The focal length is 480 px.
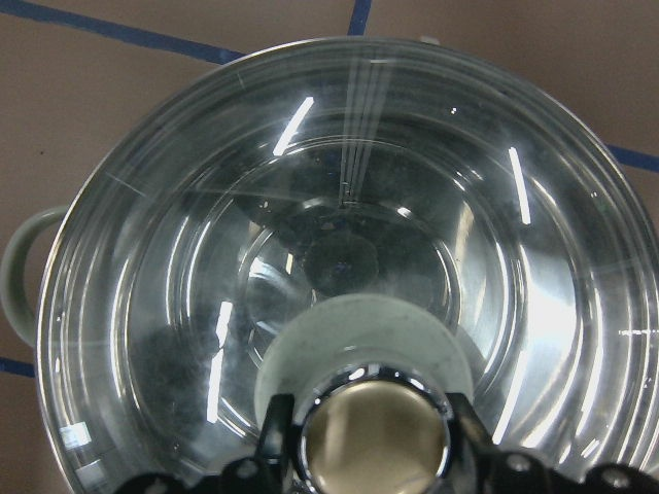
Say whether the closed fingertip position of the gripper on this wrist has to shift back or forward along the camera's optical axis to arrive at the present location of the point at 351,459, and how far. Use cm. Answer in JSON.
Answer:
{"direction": "back", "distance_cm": 3.0}

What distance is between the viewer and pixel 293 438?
134mm

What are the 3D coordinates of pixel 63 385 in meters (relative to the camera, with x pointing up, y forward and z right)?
(-0.055, 0.188, -0.106)

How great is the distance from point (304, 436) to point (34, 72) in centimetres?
30.0

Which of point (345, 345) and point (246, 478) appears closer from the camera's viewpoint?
point (246, 478)

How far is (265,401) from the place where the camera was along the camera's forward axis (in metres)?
0.160

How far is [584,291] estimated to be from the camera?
217 millimetres

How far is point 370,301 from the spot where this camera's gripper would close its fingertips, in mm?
40

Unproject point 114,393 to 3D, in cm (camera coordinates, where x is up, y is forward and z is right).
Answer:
(-6.3, 20.5, -9.3)

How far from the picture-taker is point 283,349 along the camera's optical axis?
6.33 inches

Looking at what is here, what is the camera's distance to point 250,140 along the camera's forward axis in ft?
0.692

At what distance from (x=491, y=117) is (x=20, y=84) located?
292 mm

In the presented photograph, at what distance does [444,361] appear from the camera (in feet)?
0.520

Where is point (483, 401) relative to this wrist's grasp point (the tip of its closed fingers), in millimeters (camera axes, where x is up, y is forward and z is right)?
(-26, 99, 70)

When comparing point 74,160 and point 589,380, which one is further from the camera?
point 74,160

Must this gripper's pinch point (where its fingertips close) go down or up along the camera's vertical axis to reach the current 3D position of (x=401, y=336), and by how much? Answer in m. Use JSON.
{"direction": "up", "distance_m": 0.028}

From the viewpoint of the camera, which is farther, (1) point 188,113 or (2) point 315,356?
(1) point 188,113

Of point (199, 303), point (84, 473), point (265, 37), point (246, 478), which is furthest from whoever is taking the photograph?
point (265, 37)

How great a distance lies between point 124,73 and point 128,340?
0.184 meters

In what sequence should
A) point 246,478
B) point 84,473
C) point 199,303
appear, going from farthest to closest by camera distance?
point 199,303 → point 84,473 → point 246,478

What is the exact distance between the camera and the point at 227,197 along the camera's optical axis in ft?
0.770

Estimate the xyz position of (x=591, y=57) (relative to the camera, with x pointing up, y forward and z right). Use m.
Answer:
(0.122, 0.307, 0.167)

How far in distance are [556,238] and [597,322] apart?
4.2 centimetres

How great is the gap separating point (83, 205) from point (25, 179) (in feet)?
0.568

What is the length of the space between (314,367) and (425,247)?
136 mm

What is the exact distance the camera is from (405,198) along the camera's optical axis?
256 millimetres

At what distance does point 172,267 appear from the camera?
228mm
